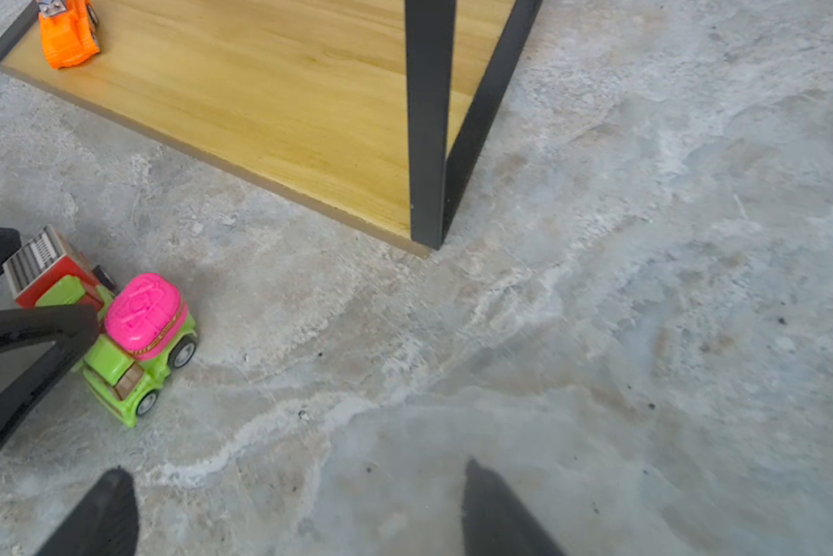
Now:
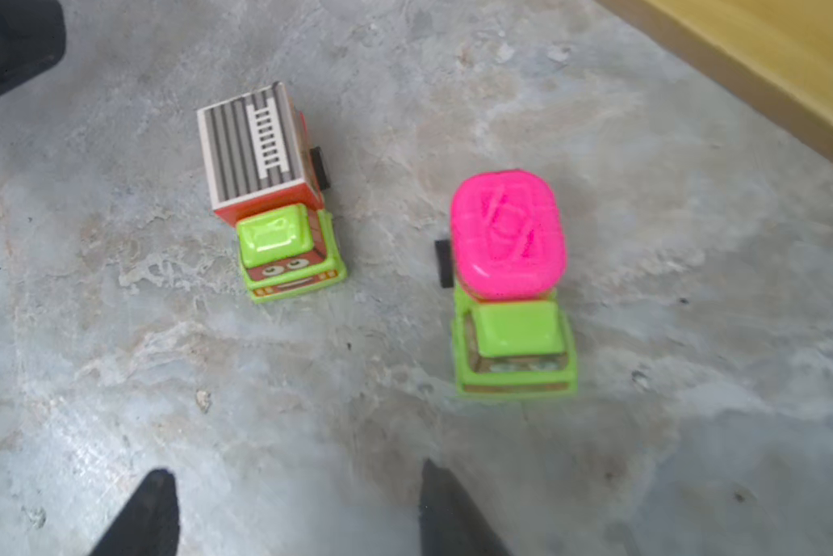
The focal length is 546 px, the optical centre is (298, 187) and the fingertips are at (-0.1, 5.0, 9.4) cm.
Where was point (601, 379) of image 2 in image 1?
[281, 424]
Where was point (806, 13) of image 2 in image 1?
[345, 161]
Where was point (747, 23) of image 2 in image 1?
[317, 175]
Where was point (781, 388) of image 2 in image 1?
[380, 389]
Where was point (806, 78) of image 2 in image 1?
[350, 199]
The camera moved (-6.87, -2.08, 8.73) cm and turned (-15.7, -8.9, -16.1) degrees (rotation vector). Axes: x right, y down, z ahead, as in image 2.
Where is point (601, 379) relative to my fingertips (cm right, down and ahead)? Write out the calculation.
In image 1: (281, 424)
Lens distortion: small
Corrected for the turn = (281, 424) rotated by (15.7, 8.9, 16.1) degrees = (323, 262)
Shift in x = 323 − 601 = -278 px
Pixels from centre = 323 − 298 = 25 px
Depth = (focal length × move right − pixels from centre × move ahead) ÷ shift = (546 × (-6.87) − 25 × 8.73) ÷ (-278) = (-3751.02 − 218.25) ÷ (-278) = -3969.27 ÷ (-278) = 14.3 cm
Right of the camera ≈ 8.0 cm
Down from the camera ≈ 4.7 cm
From the fingertips = (right, down, depth) − fingertips = (8.0, 4.7, 14.3) − (-0.1, 5.0, 9.4) = (8.1, -0.3, 4.9) cm
Between the fingers? no
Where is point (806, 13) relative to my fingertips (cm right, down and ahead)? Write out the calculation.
In image 1: (345, 161)
Lens distortion: small
Corrected for the turn = (345, 161) rotated by (15.7, 8.9, 16.1) degrees = (464, 32)
Shift in x = 464 − 806 = -342 px
Pixels from centre = 464 − 298 = 166 px
Depth = (focal length × move right − pixels from centre × move ahead) ÷ shift = (546 × (-6.87) − 166 × 8.73) ÷ (-342) = (-3751.02 − 1449.18) ÷ (-342) = -5200.2 ÷ (-342) = 15.2 cm
Right of the camera ≈ 14.3 cm
Down from the camera ≈ -4.5 cm
From the fingertips = (right, down, depth) − fingertips = (14.3, -4.5, 15.2) − (-0.1, 5.0, 9.4) = (14.4, -9.5, 5.8) cm
Between the fingers? no
